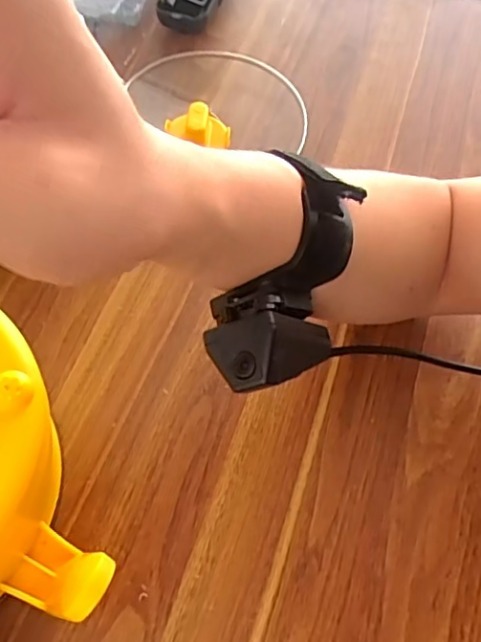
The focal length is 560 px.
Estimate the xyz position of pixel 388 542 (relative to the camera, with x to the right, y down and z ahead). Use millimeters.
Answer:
(86, 129, 331)

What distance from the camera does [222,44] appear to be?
573 millimetres

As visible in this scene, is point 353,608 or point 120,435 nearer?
point 353,608

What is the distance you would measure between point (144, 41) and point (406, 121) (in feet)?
0.902

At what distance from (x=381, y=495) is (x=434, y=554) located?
0.043 meters

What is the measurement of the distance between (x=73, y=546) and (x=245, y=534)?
99 mm

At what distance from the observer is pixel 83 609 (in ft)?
0.781

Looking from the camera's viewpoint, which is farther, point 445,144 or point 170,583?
point 445,144

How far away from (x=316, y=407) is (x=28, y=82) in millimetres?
291

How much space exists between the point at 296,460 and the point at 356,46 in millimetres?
410

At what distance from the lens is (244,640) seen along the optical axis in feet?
1.007

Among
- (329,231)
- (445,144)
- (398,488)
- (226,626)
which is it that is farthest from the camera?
(445,144)

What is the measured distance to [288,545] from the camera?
12.99 inches

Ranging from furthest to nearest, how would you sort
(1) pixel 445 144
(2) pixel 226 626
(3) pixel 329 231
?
(1) pixel 445 144 → (2) pixel 226 626 → (3) pixel 329 231

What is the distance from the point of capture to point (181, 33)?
556 millimetres

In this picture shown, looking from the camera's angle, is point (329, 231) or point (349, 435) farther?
point (349, 435)

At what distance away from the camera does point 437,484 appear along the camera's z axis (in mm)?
346

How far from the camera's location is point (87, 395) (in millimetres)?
377

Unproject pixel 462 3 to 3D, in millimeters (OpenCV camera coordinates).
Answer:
(230, -329, 584)

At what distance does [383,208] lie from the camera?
0.972ft

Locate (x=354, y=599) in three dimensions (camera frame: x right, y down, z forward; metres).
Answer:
(0.063, 0.155, 0.317)

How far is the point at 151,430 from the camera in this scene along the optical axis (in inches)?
14.29

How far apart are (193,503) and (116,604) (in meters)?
0.068
